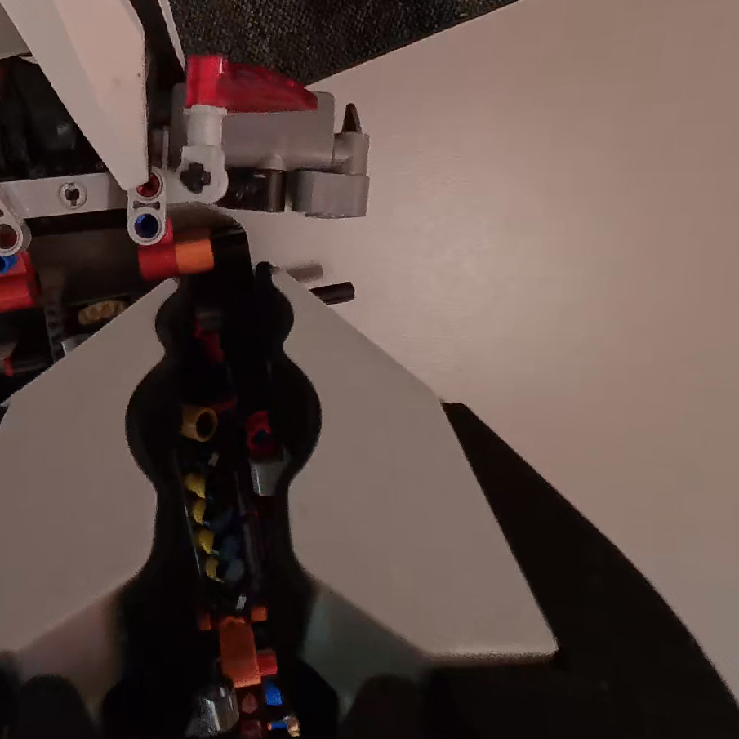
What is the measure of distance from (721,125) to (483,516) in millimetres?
149

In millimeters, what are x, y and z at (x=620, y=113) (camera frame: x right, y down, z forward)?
(59, -64, 178)

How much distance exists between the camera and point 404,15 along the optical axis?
86.2 centimetres

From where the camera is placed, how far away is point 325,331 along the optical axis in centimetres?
11.2

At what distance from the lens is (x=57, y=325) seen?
124 mm

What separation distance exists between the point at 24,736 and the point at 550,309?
0.543 ft

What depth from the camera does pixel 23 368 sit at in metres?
0.128

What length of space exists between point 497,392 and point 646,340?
43 millimetres

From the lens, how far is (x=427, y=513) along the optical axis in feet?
0.269

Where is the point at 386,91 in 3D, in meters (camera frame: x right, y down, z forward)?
(0.003, -0.067, 0.159)

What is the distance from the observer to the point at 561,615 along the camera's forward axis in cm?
7.4

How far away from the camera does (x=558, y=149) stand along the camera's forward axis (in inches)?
6.94

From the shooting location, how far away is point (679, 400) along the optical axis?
21.4cm

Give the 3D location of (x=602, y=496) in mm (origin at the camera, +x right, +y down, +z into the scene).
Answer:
(65, 37, 219)

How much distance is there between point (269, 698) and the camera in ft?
0.502
